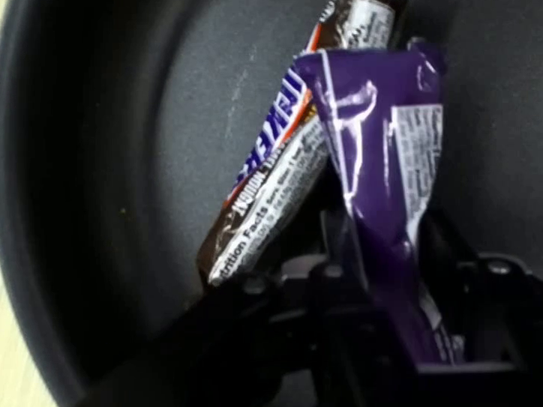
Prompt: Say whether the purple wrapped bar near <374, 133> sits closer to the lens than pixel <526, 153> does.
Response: yes

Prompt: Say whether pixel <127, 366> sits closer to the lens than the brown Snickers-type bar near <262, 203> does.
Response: yes

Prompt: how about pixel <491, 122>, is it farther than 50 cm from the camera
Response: no

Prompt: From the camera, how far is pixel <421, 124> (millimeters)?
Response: 144 mm

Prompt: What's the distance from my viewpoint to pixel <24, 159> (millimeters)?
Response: 188 mm

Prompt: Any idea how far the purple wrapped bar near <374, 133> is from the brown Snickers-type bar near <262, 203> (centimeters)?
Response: 5.5 cm

